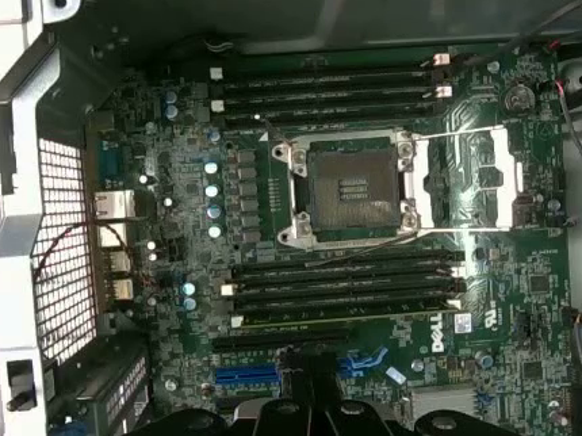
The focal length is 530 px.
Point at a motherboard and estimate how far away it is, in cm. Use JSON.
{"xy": [357, 205], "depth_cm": 34.9}
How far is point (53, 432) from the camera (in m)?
0.226
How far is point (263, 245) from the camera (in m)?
0.350
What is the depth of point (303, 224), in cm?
34.6
